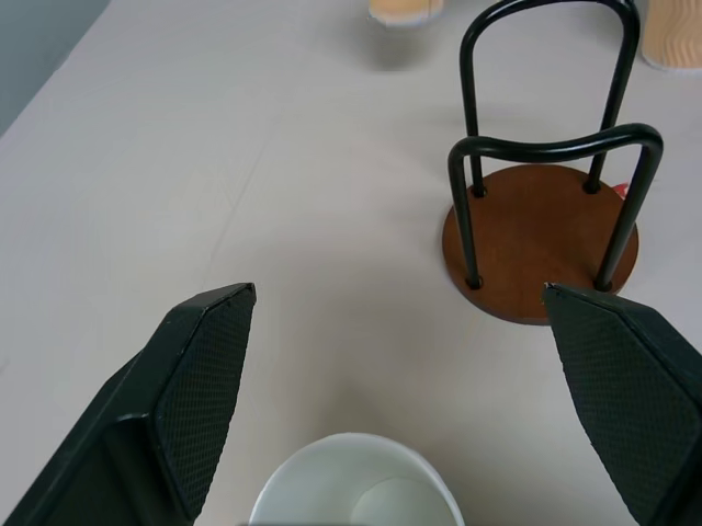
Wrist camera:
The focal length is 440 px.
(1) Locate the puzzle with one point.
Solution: Puzzle not visible.
(2) Give the pixel coordinates of the holder.
Solution: <543, 240>
